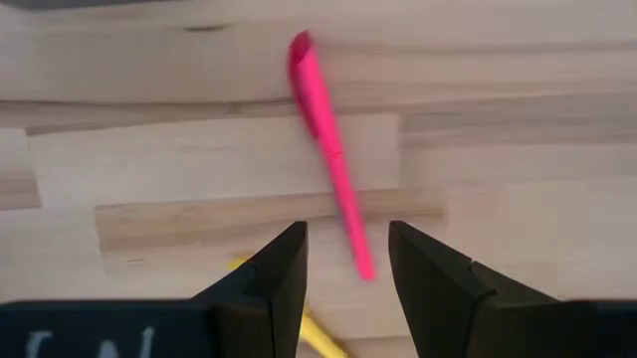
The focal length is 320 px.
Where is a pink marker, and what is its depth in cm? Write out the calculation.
Position in the image: (304, 71)
Opposite edges: (293, 40), (368, 280)
Apparent size = sqrt((368 - 293)^2 + (280 - 40)^2) = 251 px
Physical size ≈ 14.2 cm
Distance = focal length * physical size / apparent size = 320 * 14.2 / 251 = 18.1 cm
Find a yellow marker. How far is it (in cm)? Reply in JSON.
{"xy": [313, 333], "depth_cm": 19.1}
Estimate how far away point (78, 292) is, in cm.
19.0
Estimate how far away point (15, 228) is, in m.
0.182
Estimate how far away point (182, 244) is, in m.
0.187
